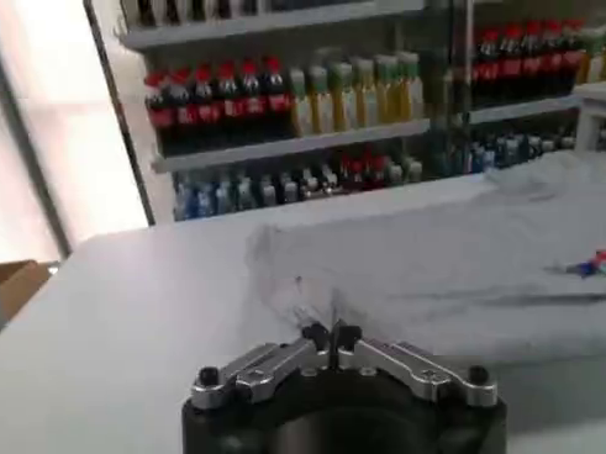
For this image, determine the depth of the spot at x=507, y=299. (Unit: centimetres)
31.6 centimetres
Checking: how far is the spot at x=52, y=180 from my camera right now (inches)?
72.5 inches
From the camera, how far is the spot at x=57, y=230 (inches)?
74.8 inches
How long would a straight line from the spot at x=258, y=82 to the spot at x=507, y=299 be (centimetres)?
107.9 centimetres
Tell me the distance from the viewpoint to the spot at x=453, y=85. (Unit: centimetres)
118.7 centimetres
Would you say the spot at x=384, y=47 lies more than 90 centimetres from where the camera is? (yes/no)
yes
